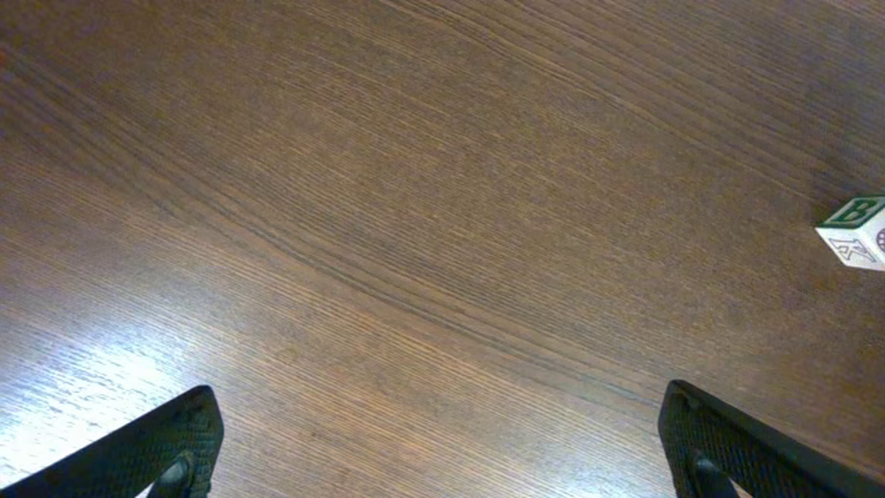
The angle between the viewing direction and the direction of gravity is 4°.
